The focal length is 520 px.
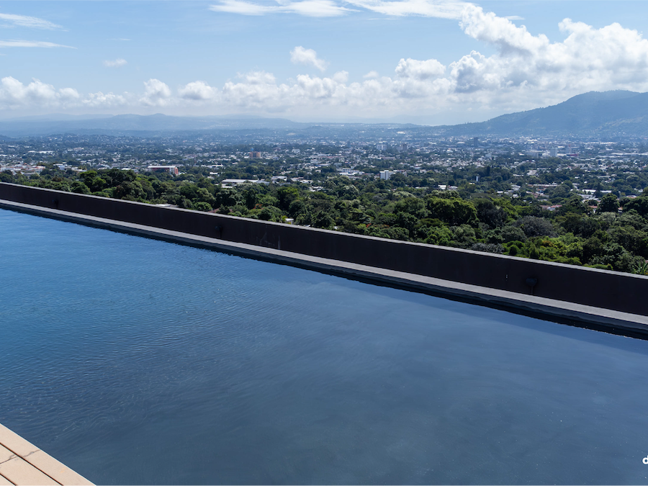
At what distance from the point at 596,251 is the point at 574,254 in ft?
6.23

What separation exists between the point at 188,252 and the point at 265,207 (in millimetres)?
35878

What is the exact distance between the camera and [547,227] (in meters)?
44.4

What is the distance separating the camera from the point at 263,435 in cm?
328

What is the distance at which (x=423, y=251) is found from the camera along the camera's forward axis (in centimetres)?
625

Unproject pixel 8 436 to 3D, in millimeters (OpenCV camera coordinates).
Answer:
(-1666, 1021, 2712)

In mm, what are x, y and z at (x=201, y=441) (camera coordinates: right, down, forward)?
(-765, 1239, 3231)

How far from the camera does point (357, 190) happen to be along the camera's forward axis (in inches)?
2908

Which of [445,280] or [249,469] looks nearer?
[249,469]

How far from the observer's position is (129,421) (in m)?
3.41

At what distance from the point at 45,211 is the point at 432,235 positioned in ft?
92.1

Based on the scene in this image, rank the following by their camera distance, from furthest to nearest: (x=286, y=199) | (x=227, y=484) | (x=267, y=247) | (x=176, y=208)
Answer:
(x=286, y=199) → (x=176, y=208) → (x=267, y=247) → (x=227, y=484)

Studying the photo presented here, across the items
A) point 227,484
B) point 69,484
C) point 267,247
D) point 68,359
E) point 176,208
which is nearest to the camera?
point 69,484

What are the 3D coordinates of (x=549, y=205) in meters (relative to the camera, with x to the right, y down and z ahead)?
(29.32, -4.89, 67.73)

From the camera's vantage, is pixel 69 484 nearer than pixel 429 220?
Yes

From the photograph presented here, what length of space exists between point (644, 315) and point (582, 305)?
21.1 inches

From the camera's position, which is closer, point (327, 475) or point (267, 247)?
point (327, 475)

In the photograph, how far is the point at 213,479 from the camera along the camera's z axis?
2.86 metres

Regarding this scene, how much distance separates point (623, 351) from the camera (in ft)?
14.9

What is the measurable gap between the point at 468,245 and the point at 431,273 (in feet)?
97.4

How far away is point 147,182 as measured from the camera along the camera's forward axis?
38.3 m

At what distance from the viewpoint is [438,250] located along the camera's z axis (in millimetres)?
6127

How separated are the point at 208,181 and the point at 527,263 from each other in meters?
59.1
